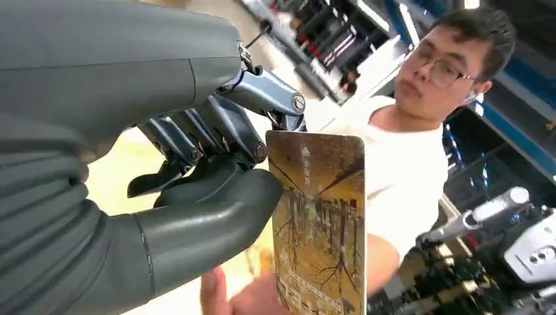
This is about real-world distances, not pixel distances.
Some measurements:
From point (512, 197), how far is point (309, 96)? No need to be exact. Just about 162 centimeters.
From point (510, 214), how far is point (132, 166)? No need to be exact. Just about 186 centimeters.
From point (136, 172), how far is point (94, 174)? No need to be exact. Just about 6 centimeters.
Of point (510, 214) and point (136, 172), which sits deeper in the scene? Point (510, 214) is deeper.
